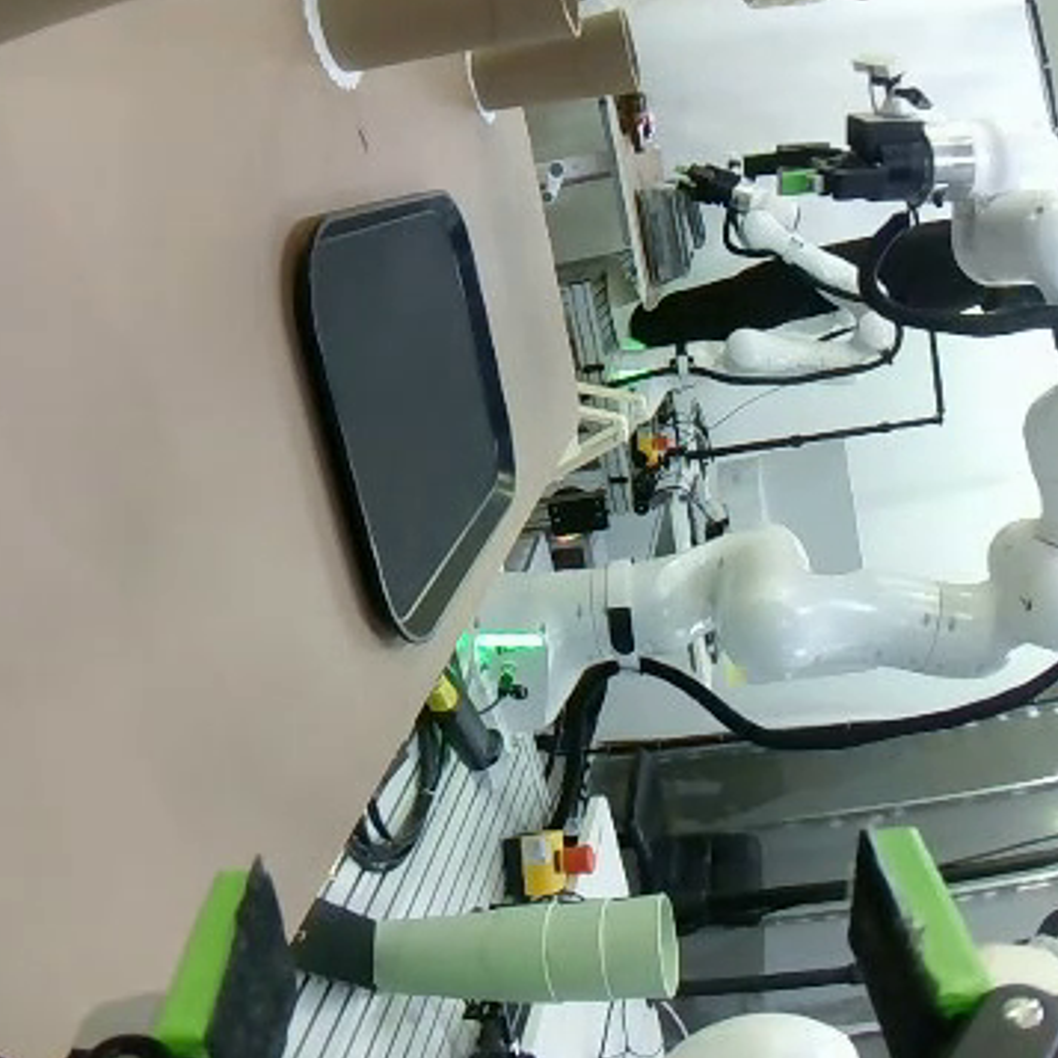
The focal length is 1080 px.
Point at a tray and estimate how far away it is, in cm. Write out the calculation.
Position in the image: (392, 312)
Opposite edges: (368, 209), (453, 593)
Size in pixels = sqrt((453 - 368)^2 + (593 - 209)^2) = 393 px
Real size: about 27.1 cm
Depth = focal length * real size / size in pixels = 1080 * 27.1 / 393 = 74.5 cm
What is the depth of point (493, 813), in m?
1.201
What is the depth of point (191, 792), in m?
0.395
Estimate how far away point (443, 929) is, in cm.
82.3
